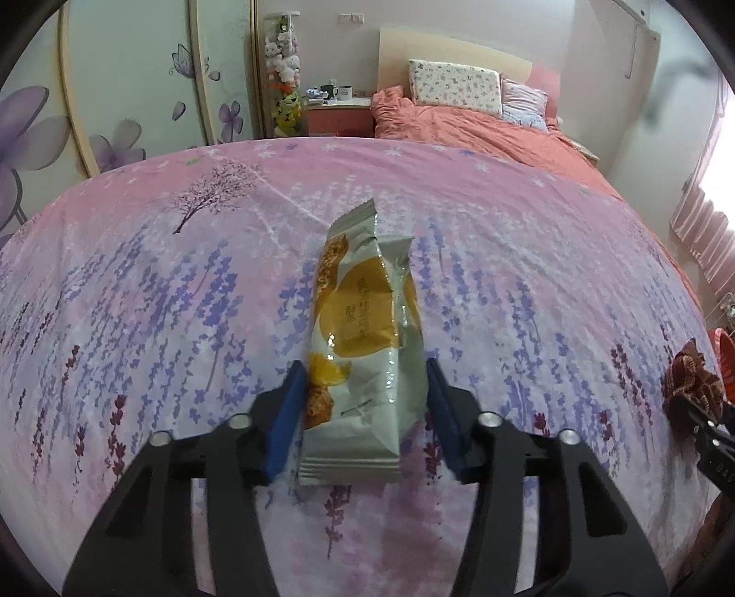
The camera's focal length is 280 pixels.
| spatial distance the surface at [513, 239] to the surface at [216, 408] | 9.2 inches |
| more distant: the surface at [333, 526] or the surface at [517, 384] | The surface at [517, 384] |
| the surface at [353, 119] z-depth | 60.5 inches |
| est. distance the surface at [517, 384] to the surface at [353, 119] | 73.1 inches |
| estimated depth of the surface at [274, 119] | 65.8 inches |
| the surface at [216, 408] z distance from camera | 4.4 inches |
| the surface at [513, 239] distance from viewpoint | 8.1 inches |
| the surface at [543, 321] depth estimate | 6.1 inches |
